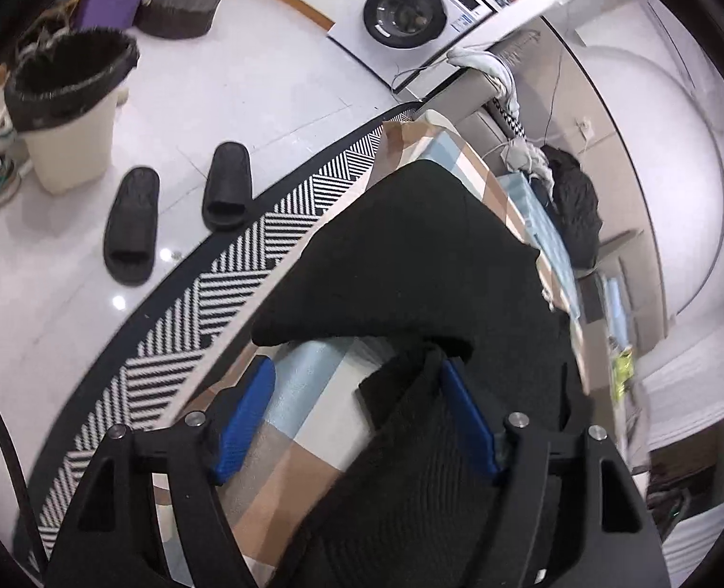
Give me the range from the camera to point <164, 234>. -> 62.0 cm
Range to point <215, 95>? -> 83.2 cm
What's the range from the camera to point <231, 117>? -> 85.5 cm
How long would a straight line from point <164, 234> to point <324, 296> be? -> 64.3 cm
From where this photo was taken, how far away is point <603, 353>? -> 90.2 cm
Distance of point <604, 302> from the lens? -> 212.8 cm
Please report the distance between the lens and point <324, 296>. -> 21.7 cm
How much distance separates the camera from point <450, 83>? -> 137.5 cm
